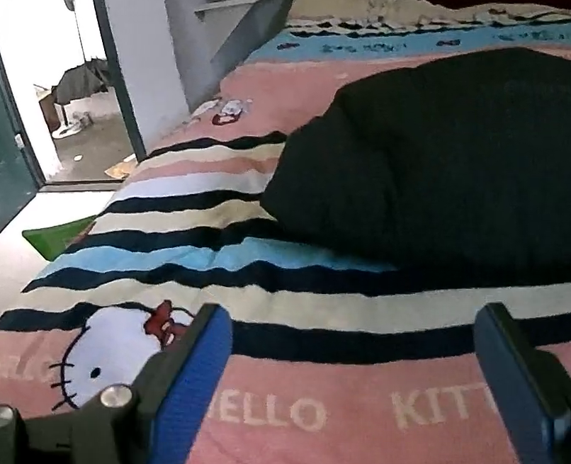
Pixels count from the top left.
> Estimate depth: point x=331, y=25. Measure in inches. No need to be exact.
That's 55 inches.
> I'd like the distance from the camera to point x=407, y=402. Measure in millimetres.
I'd estimate 273 millimetres.
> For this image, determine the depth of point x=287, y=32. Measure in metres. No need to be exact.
Close to 1.45 metres.
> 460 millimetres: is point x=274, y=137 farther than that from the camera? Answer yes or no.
yes
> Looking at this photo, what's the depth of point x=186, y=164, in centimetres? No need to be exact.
Point x=186, y=164 sits about 68 centimetres away.
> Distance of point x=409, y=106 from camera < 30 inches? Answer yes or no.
yes
